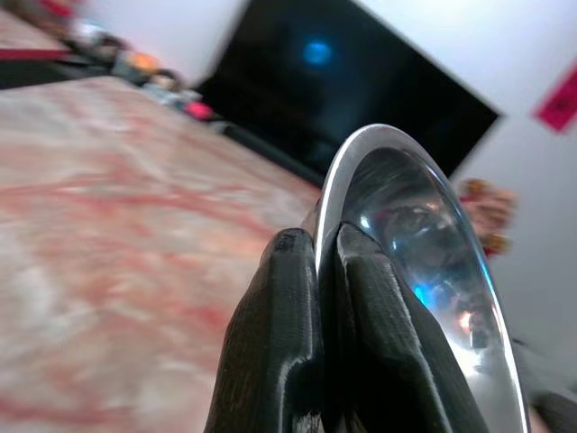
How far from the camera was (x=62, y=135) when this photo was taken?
0.476m

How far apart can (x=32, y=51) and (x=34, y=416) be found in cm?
81.2

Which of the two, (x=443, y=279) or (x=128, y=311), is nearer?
(x=443, y=279)

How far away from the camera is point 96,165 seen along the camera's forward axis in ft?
1.508

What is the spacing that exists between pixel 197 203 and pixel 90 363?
0.298 metres

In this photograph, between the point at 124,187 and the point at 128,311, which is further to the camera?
the point at 124,187

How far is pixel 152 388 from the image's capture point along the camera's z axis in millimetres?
255

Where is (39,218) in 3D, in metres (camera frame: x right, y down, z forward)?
(-0.227, 0.002, 0.329)

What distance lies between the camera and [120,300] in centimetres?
30.2

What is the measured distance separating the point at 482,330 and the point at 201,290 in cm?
25.8

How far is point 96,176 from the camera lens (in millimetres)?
437

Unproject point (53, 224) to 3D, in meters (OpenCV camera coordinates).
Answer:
(-0.217, 0.007, 0.333)

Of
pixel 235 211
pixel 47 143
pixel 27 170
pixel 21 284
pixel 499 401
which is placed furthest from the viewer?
pixel 235 211

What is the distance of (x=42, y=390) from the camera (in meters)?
0.217

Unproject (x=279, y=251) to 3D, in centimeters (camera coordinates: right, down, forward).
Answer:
(-0.2, 0.7, 7.6)

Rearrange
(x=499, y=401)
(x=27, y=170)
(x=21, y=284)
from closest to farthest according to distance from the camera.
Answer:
(x=499, y=401) < (x=21, y=284) < (x=27, y=170)

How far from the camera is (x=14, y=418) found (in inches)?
7.87

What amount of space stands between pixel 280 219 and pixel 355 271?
1.878 feet

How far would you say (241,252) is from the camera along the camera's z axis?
0.473m

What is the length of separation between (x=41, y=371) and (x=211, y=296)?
163 mm

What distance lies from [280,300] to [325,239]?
3.0 cm

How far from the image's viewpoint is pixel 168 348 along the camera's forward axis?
28.9cm

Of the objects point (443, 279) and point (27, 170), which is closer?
point (443, 279)
